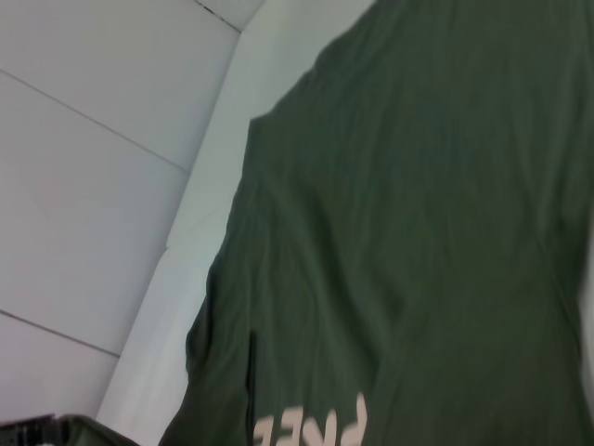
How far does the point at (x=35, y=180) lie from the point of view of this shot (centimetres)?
99.2 cm
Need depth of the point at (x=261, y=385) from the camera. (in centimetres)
48.2 cm
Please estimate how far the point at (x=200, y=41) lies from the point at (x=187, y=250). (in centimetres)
60.3 cm
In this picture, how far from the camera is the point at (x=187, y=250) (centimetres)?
91.3 cm
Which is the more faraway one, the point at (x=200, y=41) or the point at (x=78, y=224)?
the point at (x=200, y=41)
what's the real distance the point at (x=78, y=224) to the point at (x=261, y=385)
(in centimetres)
65.1 cm
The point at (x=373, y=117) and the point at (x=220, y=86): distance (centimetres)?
82.0 cm
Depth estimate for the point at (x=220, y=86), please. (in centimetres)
128.5 cm
